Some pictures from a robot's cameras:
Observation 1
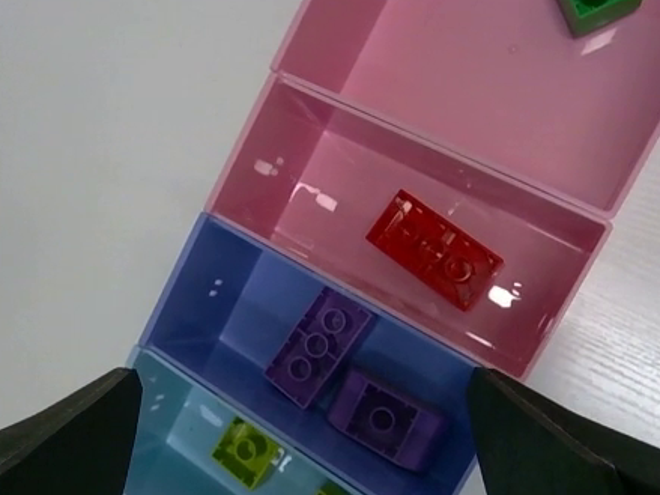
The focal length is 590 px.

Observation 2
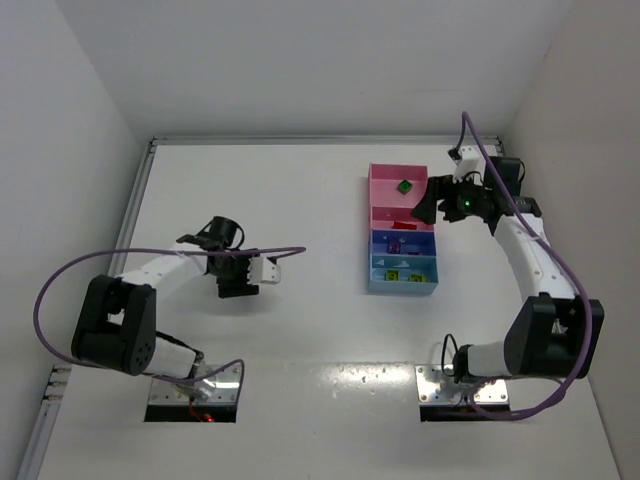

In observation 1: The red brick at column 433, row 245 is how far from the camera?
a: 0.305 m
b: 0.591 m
a
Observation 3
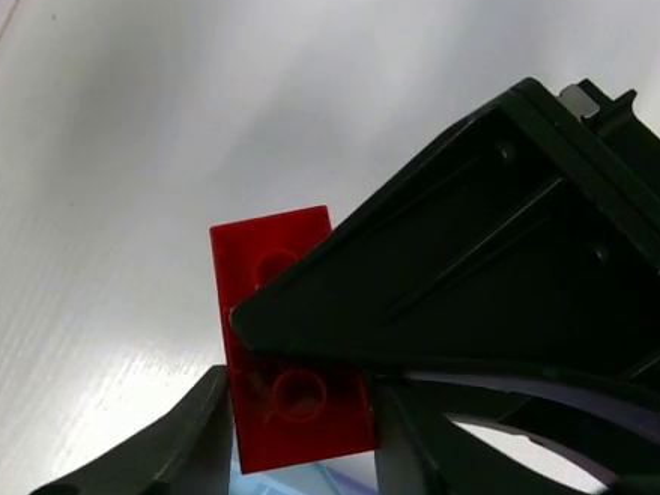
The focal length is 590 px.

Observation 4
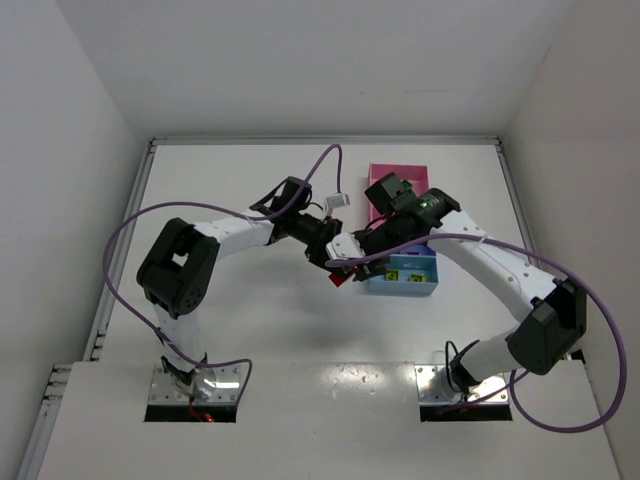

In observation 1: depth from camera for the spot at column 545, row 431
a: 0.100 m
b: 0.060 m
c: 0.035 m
a
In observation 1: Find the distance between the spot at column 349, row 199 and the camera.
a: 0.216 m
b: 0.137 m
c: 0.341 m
c
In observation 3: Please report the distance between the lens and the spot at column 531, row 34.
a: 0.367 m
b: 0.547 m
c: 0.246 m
a
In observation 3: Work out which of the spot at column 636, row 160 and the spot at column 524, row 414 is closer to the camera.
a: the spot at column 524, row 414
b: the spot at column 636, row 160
b
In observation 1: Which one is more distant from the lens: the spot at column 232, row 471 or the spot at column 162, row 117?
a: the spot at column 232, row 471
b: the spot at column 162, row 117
b
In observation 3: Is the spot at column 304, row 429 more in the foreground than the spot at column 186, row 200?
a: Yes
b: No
a
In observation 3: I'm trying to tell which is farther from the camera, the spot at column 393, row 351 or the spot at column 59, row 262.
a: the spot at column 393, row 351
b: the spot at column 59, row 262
b
